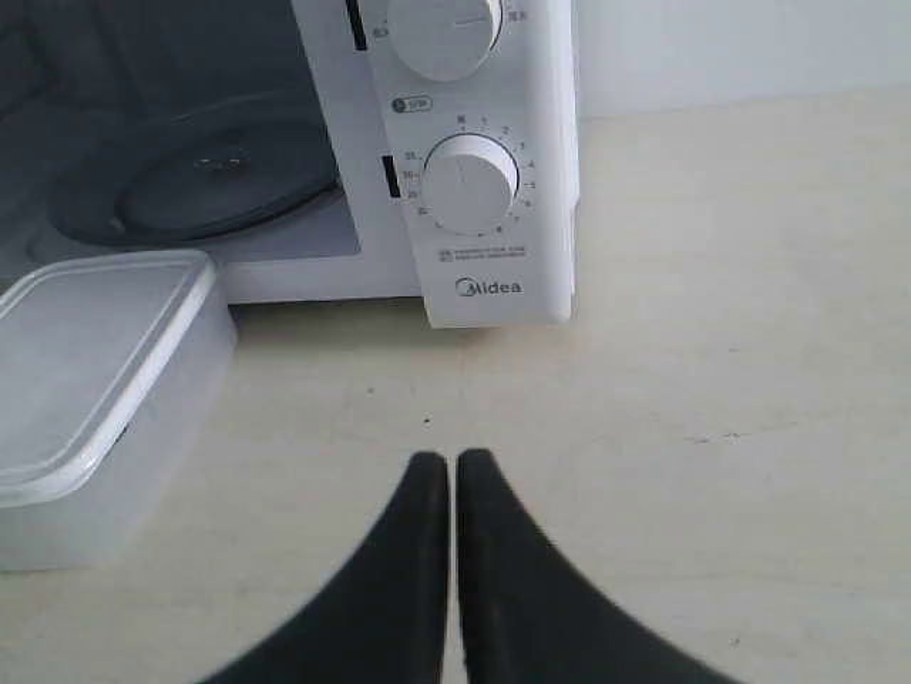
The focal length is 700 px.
The separation between the fingertips and the flat lipped lid @ (100, 386) measures 11.1 inches.
